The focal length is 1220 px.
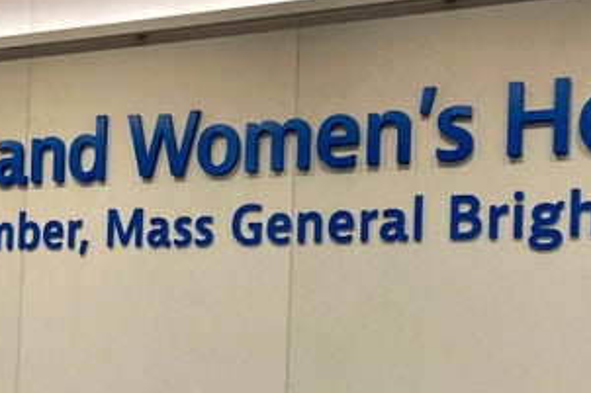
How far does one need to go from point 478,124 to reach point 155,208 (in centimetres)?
171

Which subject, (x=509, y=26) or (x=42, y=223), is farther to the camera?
(x=42, y=223)

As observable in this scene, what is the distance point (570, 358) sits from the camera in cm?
501

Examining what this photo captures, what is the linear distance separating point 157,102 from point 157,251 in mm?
746

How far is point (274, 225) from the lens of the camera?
574 cm

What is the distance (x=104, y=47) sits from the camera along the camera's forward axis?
6.36 m

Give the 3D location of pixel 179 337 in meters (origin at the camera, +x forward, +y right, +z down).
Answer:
(5.93, -0.57, 0.69)

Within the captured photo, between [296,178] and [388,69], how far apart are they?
2.17 ft

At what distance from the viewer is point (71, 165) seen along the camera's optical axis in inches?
251

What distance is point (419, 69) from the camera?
5.50 metres

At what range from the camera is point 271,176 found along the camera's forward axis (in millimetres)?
5800

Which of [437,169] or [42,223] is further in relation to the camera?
[42,223]

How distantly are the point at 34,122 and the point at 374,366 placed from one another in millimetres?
2363

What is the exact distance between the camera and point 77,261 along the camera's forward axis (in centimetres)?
627

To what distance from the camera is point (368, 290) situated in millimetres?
5483

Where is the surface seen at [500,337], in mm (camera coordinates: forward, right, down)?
(5163, 868, 598)

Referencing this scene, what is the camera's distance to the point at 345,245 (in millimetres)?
5564

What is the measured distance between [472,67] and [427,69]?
0.70 feet

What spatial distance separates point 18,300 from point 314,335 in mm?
1758

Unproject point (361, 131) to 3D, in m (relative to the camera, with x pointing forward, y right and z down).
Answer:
(5.60, 0.30, -0.29)

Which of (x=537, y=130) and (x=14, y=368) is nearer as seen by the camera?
(x=537, y=130)
